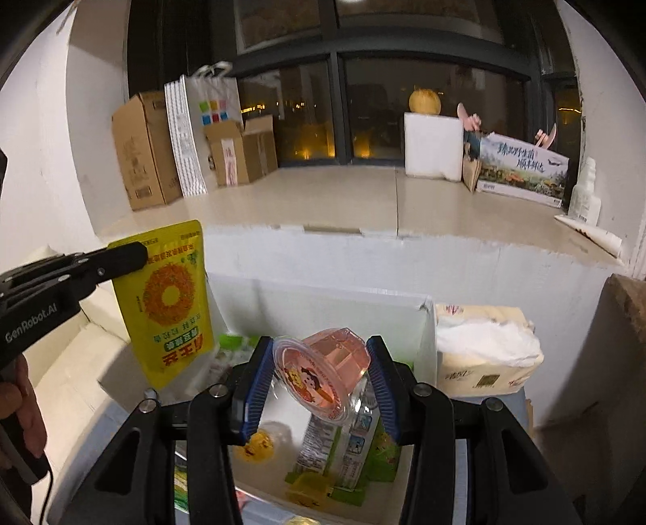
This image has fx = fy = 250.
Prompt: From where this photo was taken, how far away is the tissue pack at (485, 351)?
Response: About 199mm from the camera.

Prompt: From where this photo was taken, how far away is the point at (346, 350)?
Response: About 107mm from the camera.

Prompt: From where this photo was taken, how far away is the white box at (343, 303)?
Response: About 261mm from the camera.

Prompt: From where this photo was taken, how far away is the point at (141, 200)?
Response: About 674mm from the camera.

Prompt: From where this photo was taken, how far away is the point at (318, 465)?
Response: About 193mm from the camera.

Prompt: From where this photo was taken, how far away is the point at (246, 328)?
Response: About 349mm from the camera.

